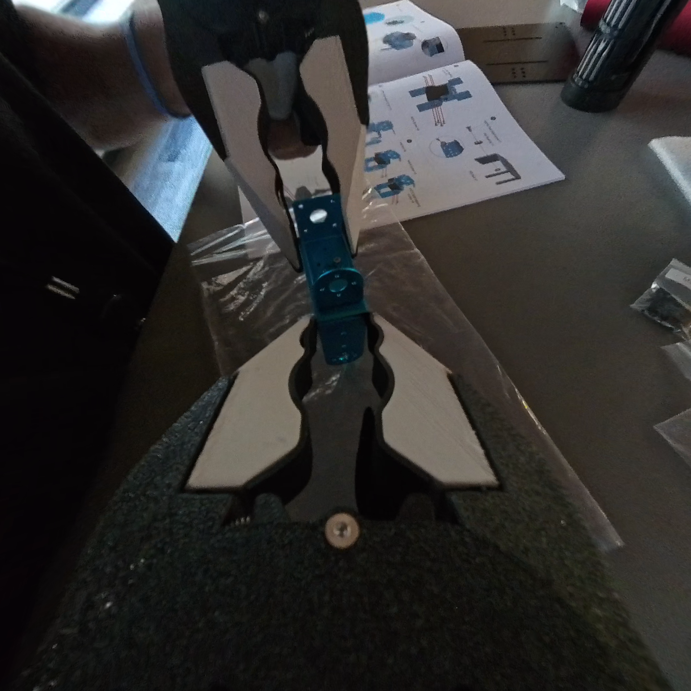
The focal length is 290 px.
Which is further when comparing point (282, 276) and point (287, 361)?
point (282, 276)

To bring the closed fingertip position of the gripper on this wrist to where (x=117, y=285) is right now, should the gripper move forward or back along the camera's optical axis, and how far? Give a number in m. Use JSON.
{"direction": "forward", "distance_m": 0.062}

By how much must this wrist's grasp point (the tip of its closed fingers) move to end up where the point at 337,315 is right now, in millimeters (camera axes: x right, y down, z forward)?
(-3, 1, -19)

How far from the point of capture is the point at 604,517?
15.1 centimetres

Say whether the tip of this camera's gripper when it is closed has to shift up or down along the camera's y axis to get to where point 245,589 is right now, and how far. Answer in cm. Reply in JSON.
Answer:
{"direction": "down", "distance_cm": 5.3}

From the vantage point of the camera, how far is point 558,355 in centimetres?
19.0

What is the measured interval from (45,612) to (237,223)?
286mm

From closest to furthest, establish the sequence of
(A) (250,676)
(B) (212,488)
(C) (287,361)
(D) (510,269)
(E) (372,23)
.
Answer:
(A) (250,676), (B) (212,488), (C) (287,361), (D) (510,269), (E) (372,23)

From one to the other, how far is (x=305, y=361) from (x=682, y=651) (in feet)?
0.69

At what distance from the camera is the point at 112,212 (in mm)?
220

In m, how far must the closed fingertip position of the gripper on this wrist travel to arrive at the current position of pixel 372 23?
0.48

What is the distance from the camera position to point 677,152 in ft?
0.82

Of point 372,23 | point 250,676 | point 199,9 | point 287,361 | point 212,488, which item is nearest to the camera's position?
point 250,676

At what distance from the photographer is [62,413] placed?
0.17 m

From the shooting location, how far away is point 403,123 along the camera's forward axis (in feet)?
1.00

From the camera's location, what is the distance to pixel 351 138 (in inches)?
5.82

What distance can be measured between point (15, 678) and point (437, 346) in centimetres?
28.7

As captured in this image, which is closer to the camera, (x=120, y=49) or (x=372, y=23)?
(x=120, y=49)

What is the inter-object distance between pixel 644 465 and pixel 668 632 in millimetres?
73

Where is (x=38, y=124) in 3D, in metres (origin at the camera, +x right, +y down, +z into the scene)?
(-0.181, -0.131, 0.171)

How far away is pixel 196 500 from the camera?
2.38 inches

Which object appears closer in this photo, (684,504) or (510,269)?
(684,504)

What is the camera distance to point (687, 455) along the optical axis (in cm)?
15.8

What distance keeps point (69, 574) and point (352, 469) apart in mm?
167

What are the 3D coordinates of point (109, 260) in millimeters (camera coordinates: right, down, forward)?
(-172, -62, 211)

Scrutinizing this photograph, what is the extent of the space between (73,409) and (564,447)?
11.39 inches

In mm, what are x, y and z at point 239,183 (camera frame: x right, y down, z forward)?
(-54, -83, 149)
